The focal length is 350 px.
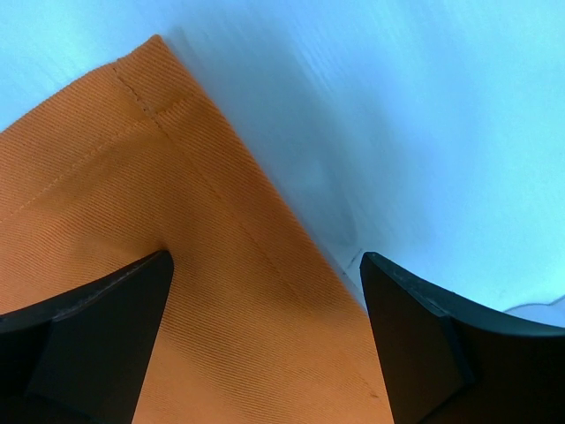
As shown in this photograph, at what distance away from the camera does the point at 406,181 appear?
0.487 ft

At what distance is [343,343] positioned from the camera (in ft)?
0.572

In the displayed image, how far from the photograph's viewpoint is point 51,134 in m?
0.125

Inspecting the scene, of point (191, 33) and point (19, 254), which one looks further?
point (19, 254)

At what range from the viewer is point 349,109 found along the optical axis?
13.3cm

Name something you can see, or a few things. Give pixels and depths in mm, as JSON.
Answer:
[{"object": "trousers", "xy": [132, 221], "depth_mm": 138}]

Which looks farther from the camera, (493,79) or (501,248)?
(501,248)

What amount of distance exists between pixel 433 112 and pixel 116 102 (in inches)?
4.74

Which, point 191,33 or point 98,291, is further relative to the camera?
point 191,33

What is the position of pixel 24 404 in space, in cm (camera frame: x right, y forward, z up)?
(-5.0, 6.7, -3.7)

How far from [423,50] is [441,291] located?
0.088 m

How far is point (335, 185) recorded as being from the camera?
0.146 m

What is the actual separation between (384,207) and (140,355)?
114 mm

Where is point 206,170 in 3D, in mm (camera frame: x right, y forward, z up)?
(-29, 135, 19)

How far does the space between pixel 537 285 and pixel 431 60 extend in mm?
136

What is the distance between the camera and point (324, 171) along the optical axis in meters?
0.143

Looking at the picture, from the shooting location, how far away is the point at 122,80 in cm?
12.0

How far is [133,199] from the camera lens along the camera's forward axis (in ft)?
0.446
